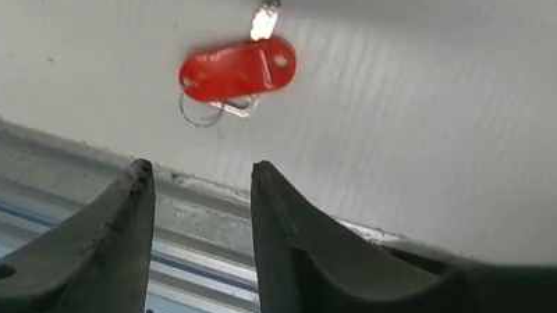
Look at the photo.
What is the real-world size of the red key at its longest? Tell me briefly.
The actual length of the red key is close to 0.049 m.

